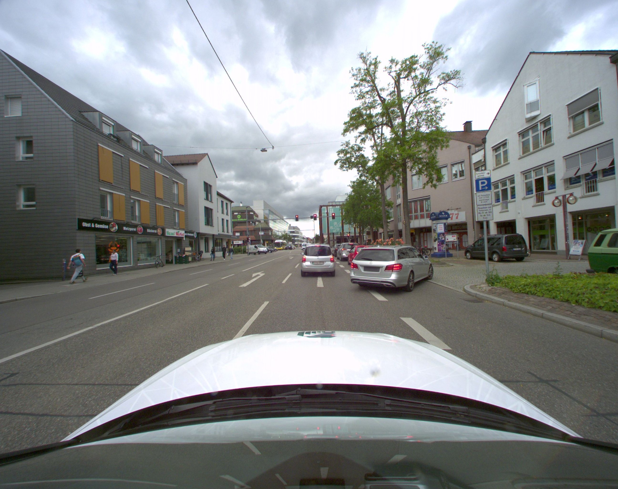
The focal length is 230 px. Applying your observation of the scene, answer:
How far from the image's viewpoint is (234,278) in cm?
1050

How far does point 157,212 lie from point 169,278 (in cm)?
1097

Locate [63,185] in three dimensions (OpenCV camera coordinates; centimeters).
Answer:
(-1435, -325, 1329)

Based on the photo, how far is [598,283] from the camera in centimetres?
485

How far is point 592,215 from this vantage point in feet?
63.0

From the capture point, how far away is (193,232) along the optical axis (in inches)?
1018

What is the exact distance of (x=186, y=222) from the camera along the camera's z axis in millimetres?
24605

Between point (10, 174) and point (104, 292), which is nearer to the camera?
point (104, 292)

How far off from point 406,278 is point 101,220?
1831cm

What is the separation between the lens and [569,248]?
46.8ft

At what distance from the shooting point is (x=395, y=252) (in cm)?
711

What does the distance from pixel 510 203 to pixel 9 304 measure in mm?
30977

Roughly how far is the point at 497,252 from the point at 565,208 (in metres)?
4.48

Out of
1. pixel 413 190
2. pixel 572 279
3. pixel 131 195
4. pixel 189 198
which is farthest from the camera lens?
pixel 413 190

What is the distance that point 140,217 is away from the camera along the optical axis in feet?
59.5

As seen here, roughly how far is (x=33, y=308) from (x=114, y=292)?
194 cm

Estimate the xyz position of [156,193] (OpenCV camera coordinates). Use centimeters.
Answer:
(-1364, -427, 2015)

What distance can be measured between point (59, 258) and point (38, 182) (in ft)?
14.7

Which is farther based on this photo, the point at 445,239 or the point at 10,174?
the point at 445,239

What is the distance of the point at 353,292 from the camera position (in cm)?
733

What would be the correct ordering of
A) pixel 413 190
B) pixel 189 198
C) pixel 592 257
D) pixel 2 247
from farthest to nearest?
pixel 413 190 > pixel 189 198 > pixel 2 247 > pixel 592 257

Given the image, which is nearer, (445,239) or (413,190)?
(445,239)

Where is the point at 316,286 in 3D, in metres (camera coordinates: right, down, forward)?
(0.13, 1.54, 8.30)
